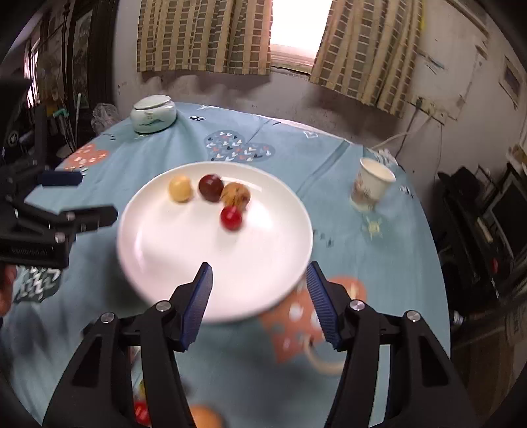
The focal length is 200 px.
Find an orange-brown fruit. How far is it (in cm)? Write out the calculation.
Location: (235, 194)
Opposite edges: (222, 191), (249, 201)
Apparent size = sqrt((249 - 222)^2 + (201 - 191)^2) = 29 px
Physical size: about 4.2 cm
Distance = focal length * physical size / apparent size = 200 * 4.2 / 29 = 29.0 cm
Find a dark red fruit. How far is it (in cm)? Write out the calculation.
Location: (210, 187)
Opposite edges: (206, 200), (214, 174)
Apparent size = sqrt((214 - 206)^2 + (200 - 174)^2) = 27 px
Physical size: about 4.1 cm
Distance = focal length * physical size / apparent size = 200 * 4.1 / 27 = 30.4 cm
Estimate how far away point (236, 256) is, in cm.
25.1
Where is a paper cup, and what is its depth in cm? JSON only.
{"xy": [372, 184], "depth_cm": 30.2}
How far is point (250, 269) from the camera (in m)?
0.240
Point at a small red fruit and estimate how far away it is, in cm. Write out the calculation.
Location: (231, 218)
Opposite edges: (231, 206), (231, 231)
Apparent size = 231 - 206 = 25 px
Physical size: about 3.3 cm
Distance = focal length * physical size / apparent size = 200 * 3.3 / 25 = 26.4 cm
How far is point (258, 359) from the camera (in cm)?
17.0
